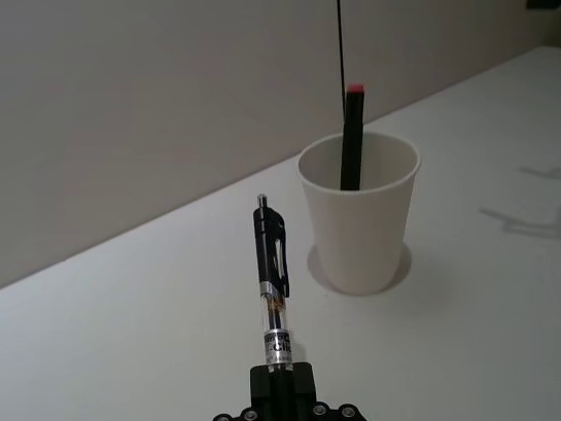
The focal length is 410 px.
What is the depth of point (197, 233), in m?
0.403
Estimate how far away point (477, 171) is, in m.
0.419
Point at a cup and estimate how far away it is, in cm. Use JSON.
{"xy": [359, 224], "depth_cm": 27.7}
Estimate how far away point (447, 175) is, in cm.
42.1
